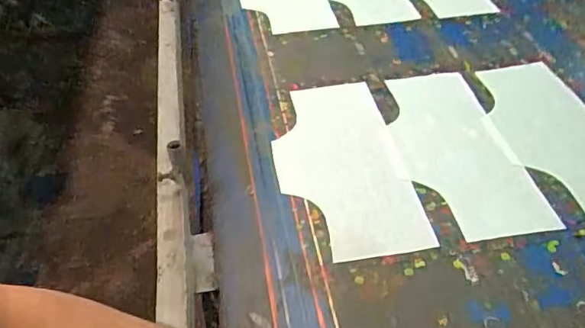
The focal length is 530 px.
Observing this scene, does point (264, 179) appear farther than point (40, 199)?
No

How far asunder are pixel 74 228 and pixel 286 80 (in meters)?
1.257

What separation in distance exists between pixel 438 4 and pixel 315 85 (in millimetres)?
658

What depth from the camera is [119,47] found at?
2.467 metres

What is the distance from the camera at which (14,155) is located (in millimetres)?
1827

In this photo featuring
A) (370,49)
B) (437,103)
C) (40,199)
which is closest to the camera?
(437,103)

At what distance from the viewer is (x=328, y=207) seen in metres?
0.652

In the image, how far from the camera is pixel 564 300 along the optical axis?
55.7cm

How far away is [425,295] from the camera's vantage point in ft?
1.823

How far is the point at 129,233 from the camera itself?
1814 mm

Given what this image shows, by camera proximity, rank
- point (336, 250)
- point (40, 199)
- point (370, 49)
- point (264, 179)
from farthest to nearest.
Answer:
point (40, 199) → point (370, 49) → point (264, 179) → point (336, 250)

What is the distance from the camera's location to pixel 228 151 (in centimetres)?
78.4

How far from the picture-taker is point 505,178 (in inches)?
27.12

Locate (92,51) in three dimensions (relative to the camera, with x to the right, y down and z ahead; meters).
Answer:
(-0.916, -0.515, 2.425)

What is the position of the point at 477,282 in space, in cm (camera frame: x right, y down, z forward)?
(19.9, 12.8, 57.0)

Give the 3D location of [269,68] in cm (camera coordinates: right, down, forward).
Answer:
(-3.8, -15.6, 86.3)

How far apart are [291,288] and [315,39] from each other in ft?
1.714

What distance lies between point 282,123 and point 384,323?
13.18 inches

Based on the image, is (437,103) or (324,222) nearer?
(324,222)

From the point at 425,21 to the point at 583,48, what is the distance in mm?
284

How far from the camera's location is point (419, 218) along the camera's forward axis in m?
0.638

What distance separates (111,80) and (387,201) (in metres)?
2.046

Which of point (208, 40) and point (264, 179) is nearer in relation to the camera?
point (264, 179)
